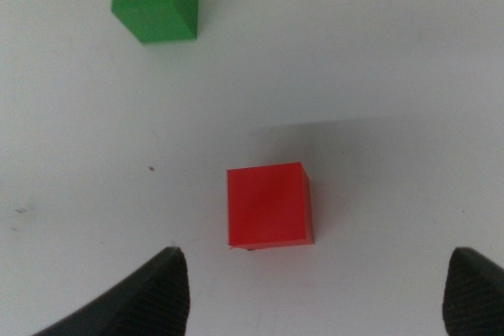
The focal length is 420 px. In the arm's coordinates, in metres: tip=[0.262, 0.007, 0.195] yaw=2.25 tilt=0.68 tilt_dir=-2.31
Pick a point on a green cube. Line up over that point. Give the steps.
Green cube: pixel (160, 20)
Going straight down, the gripper lands at: (334, 301)
Error right in the image ≈ -0.131 m
Error up in the image ≈ 0.212 m
Image right, in the arm's axes = (cos(yaw), sin(yaw)) = (cos(2.25), sin(2.25)) = (-0.628, 0.778)
Image up, in the arm's axes = (-sin(yaw), cos(yaw)) = (-0.778, -0.628)
Move = error right × image right + error up × image up = -0.131 × (-0.628, 0.778) + 0.212 × (-0.778, -0.628) = (-0.083, -0.235) m
Goal = tip + move = (0.262, 0.007) + (-0.083, -0.235) = (0.179, -0.228) m
Distance to move = √((-0.083)² + (-0.235)²) = 0.249 m
Already lined up (within 0.02 m)? 0.249 ≥ 0.02, so no
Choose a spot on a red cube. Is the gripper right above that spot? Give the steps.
Red cube: pixel (270, 223)
Going straight down, the gripper lands at: (334, 301)
Error right in the image ≈ -0.036 m
Error up in the image ≈ 0.043 m
Image right, in the arm's axes = (cos(yaw), sin(yaw)) = (cos(2.25), sin(2.25)) = (-0.628, 0.778)
Image up, in the arm's axes = (-sin(yaw), cos(yaw)) = (-0.778, -0.628)
Move = error right × image right + error up × image up = -0.036 × (-0.628, 0.778) + 0.043 × (-0.778, -0.628) = (-0.011, -0.055) m
Goal = tip + move = (0.262, 0.007) + (-0.011, -0.055) = (0.251, -0.048) m
Distance to move = √((-0.011)² + (-0.055)²) = 0.056 m
Lined up (within 0.02 m)? 0.056 ≥ 0.02, so no
